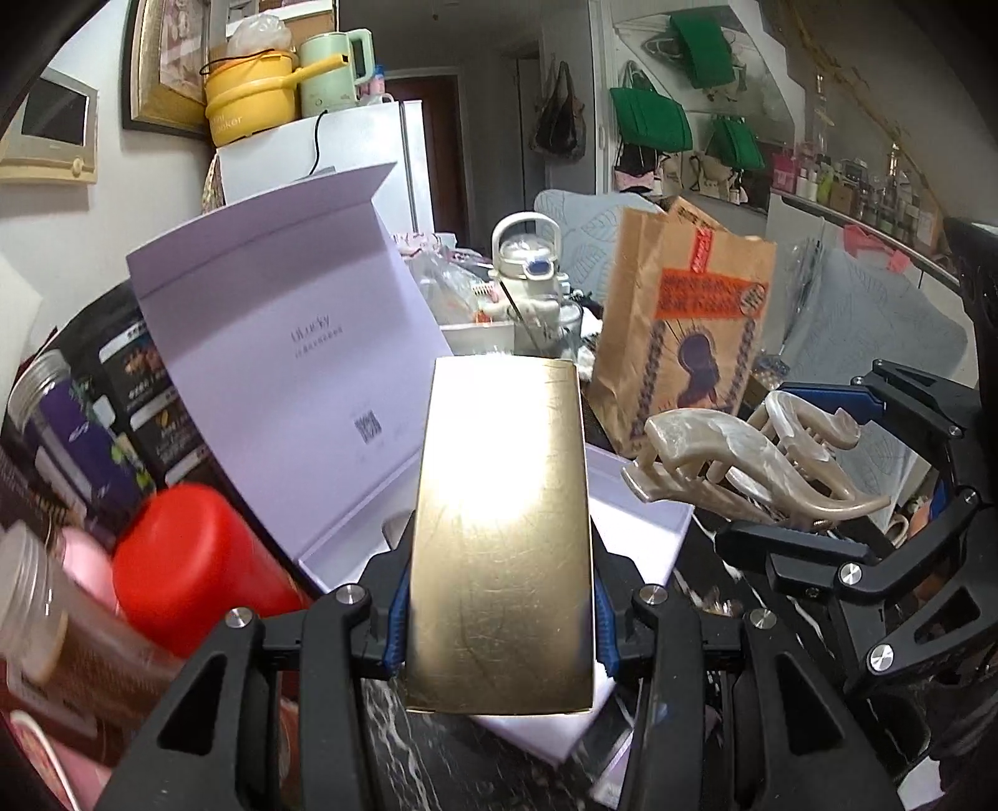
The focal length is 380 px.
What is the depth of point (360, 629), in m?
0.07
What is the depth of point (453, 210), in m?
3.41
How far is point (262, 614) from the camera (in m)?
0.17
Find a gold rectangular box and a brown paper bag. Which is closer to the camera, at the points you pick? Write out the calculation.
Gold rectangular box: pixel (500, 592), depth ≈ 8.3 cm
Brown paper bag: pixel (687, 294), depth ≈ 27.5 cm
Compare the depths: 8.3 < 27.5
Closer: gold rectangular box
